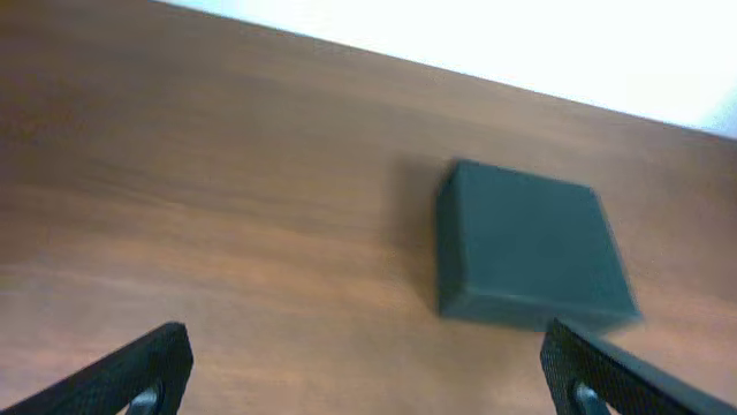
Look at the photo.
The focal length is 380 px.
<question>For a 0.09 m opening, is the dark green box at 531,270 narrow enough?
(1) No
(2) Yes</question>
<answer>(1) No</answer>
